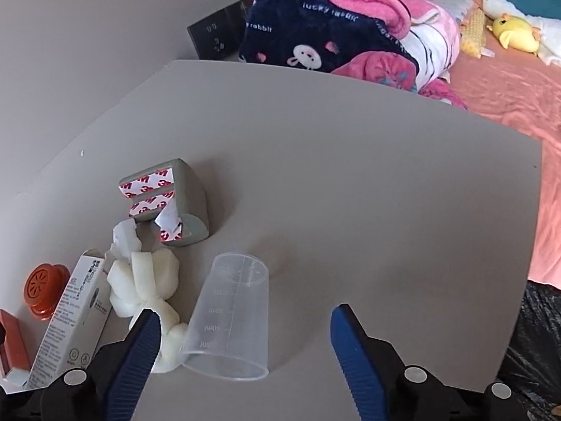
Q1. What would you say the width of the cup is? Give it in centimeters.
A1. Around 3.6 centimetres

